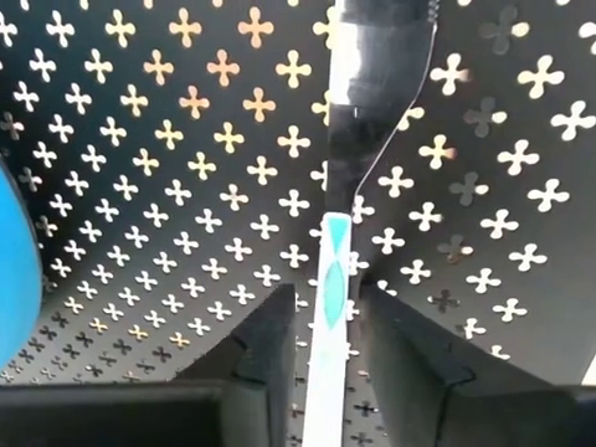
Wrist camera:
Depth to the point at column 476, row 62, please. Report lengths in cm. 7.8
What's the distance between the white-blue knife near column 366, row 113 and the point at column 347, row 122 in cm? 0.5
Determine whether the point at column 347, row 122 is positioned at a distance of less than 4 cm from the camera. Nope.
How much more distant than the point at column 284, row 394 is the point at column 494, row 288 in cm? 2.1
